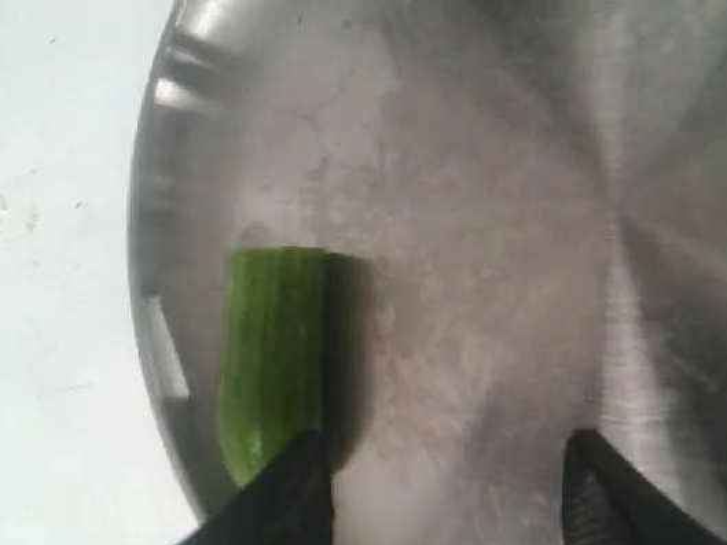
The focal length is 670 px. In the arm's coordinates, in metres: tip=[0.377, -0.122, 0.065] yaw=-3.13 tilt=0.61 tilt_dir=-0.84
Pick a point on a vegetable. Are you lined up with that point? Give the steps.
Vegetable: pixel (272, 360)
Where the gripper would land if lowered vertically: (529, 445)
Gap right in the picture ≈ -0.054 m
Gap up in the picture ≈ 0.021 m
Picture right, in the arm's axes = (cos(yaw), sin(yaw)) = (cos(-3.13), sin(-3.13)) = (-1.000, -0.012)
Picture up, in the arm's axes = (-sin(yaw), cos(yaw)) = (0.012, -1.000)
Move = gap right × picture right + gap up × picture up = -0.054 × (-1.000, -0.012) + 0.021 × (0.012, -1.000) = (0.054, -0.020) m
Goal = tip + move = (0.377, -0.122) + (0.054, -0.020) = (0.431, -0.142) m
Length of the move = √(0.054² + (-0.020)²) = 0.058 m
Lined up (within 0.02 m)? 0.058 ≥ 0.02, so no
